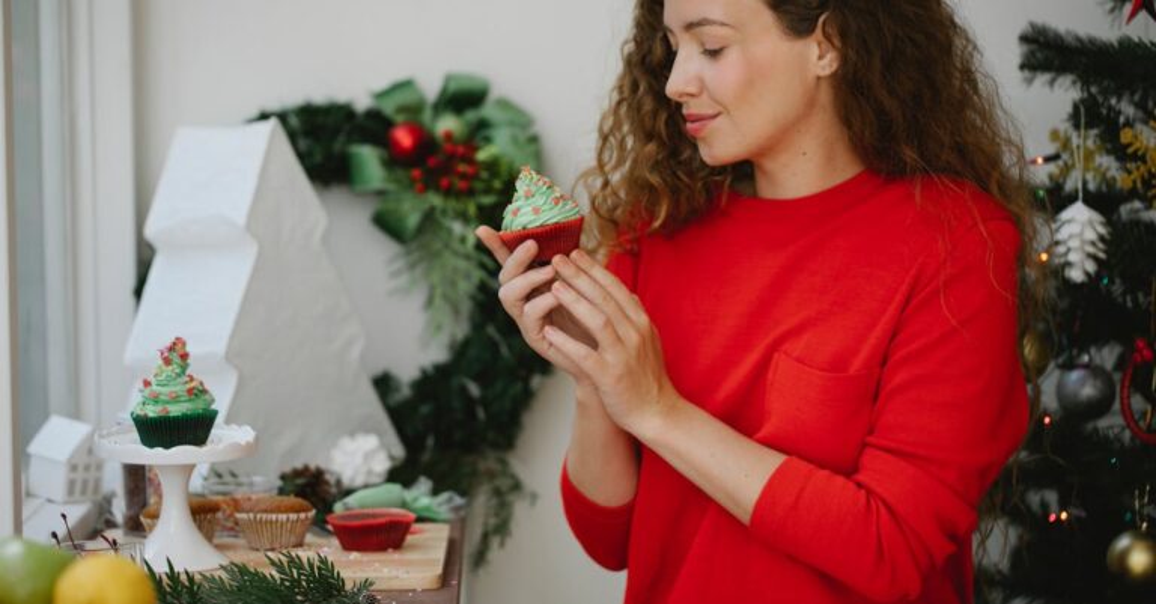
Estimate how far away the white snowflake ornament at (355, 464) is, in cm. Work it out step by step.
Edges: (326, 462), (393, 462)
True span ≈ 11.5 cm
Span in the image = 393 - 326 = 67 px
Focal length ≈ 1390 px
Distance from the camera = focal length * true span / span in the image = 1390 * 11.5 / 67 = 238.6 cm
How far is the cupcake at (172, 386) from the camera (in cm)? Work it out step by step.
Edges: (176, 337), (176, 447)
True span ≈ 13.7 cm
Span in the image = 447 - 337 = 110 px
Distance from the camera = focal length * true span / span in the image = 1390 * 13.7 / 110 = 173.1 cm
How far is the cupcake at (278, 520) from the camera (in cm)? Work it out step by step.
Edges: (233, 517), (315, 517)
True span ≈ 11.2 cm
Span in the image = 315 - 233 = 82 px
Distance from the camera = focal length * true span / span in the image = 1390 * 11.2 / 82 = 189.9 cm
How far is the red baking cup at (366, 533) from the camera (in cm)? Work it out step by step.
Edges: (327, 524), (415, 520)
True span ≈ 12.2 cm
Span in the image = sqrt((415 - 327)^2 + (524 - 520)^2) = 88 px
Distance from the camera = focal length * true span / span in the image = 1390 * 12.2 / 88 = 192.7 cm
